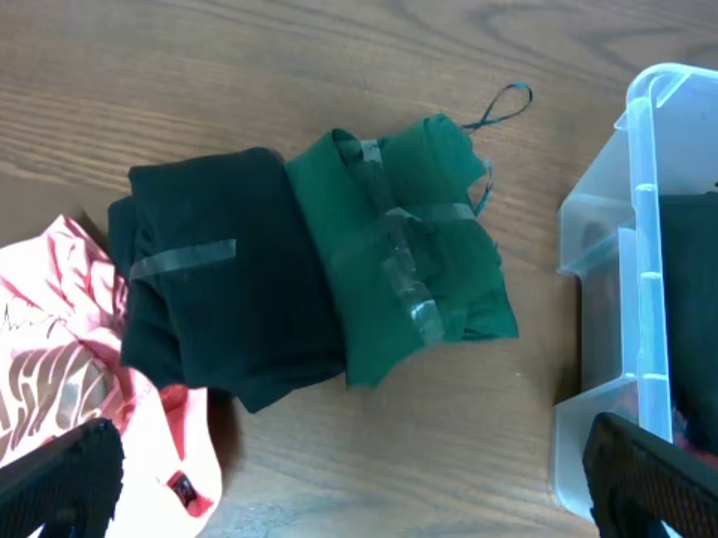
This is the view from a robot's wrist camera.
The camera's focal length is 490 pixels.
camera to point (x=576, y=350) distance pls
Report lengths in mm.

Approx. 368 mm

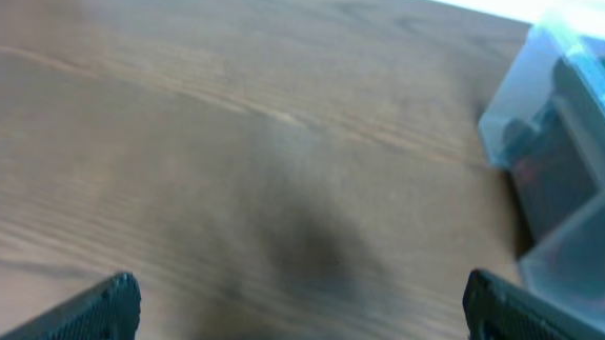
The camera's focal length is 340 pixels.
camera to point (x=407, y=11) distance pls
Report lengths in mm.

Approx. 510 mm

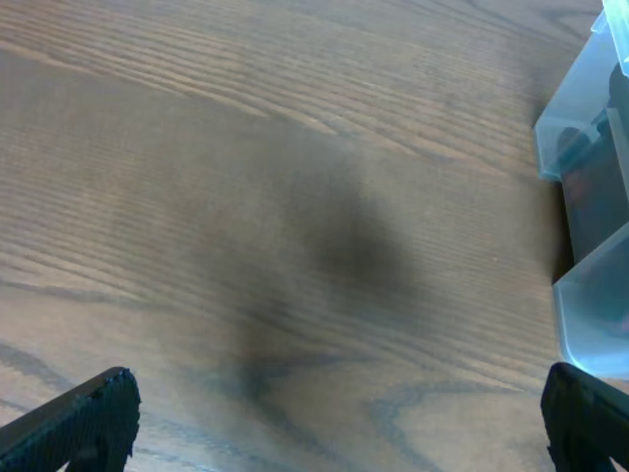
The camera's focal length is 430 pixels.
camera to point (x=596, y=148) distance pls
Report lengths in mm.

Approx. 296 mm

